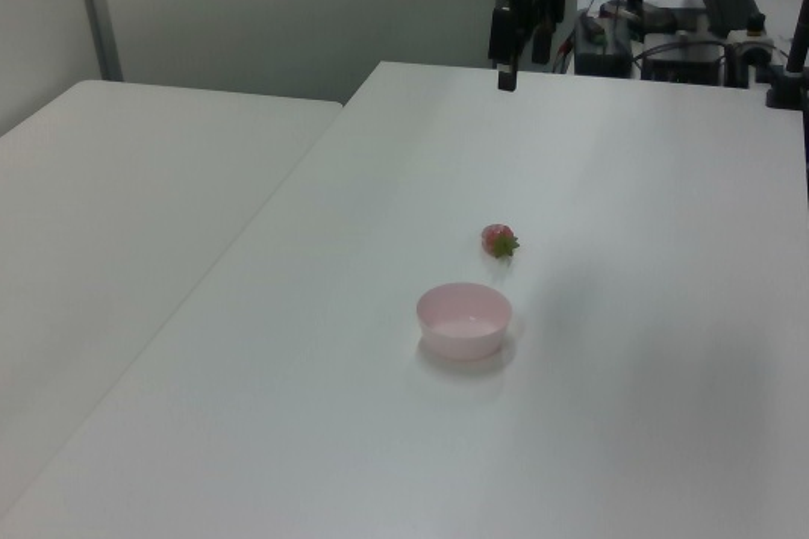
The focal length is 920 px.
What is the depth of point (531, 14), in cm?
106.6
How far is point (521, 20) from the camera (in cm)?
106.1
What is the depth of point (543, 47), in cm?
115.1
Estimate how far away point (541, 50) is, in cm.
115.5
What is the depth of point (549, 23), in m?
1.11
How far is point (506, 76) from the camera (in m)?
1.09
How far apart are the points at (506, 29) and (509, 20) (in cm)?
1.1
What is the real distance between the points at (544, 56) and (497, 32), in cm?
13.3
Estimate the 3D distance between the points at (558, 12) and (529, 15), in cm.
8.7
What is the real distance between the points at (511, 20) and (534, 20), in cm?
4.8
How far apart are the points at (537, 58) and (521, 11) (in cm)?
12.3
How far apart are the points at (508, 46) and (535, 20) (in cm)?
5.4
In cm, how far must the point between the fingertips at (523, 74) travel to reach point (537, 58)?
4.4
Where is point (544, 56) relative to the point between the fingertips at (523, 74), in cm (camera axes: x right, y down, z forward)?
3.0, -2.7, 1.8
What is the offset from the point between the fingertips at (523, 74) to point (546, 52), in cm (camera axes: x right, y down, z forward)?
3.1, -3.2, 1.4
